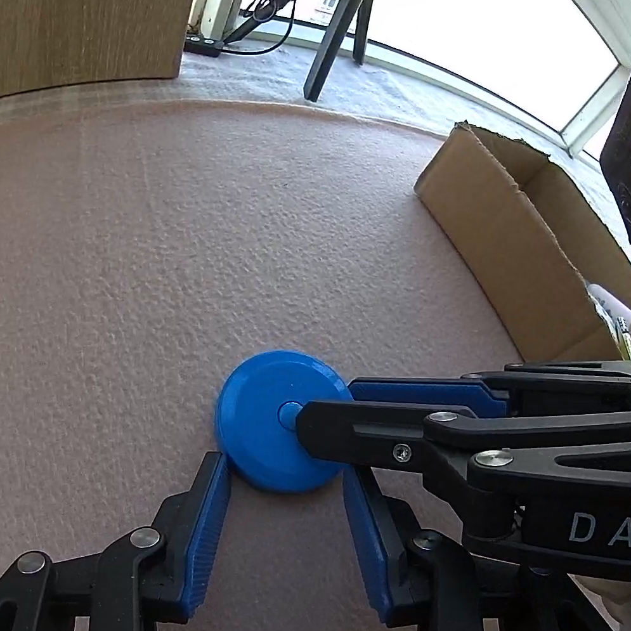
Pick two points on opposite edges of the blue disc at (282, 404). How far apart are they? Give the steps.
True size ≈ 4.7 cm
Edges: (270, 490), (291, 351)
Apparent size = sqrt((291 - 270)^2 + (490 - 351)^2) = 141 px
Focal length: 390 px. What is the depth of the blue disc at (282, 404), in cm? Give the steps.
Distance from the camera = focal length * true size / apparent size = 390 * 4.7 / 141 = 13.0 cm
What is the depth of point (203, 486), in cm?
9.9
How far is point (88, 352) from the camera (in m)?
0.129
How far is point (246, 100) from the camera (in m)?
0.246
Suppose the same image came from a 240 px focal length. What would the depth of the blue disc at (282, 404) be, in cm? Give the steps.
Distance from the camera = focal length * true size / apparent size = 240 * 4.7 / 141 = 8.0 cm
